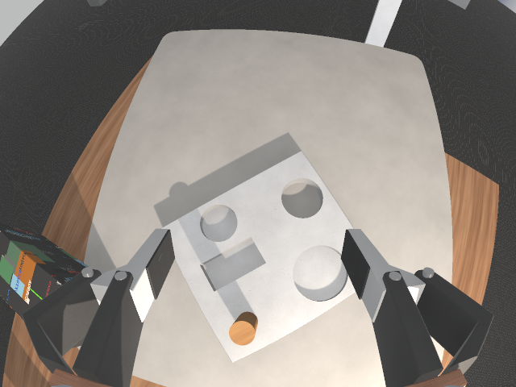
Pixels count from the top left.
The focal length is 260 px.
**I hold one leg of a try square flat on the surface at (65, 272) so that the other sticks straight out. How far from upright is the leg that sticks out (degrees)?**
90

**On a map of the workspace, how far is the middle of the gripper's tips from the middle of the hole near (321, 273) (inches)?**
2.1

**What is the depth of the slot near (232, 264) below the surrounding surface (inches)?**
0.4

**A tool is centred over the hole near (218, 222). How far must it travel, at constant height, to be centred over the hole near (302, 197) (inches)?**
3.3

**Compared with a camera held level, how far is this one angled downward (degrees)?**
72

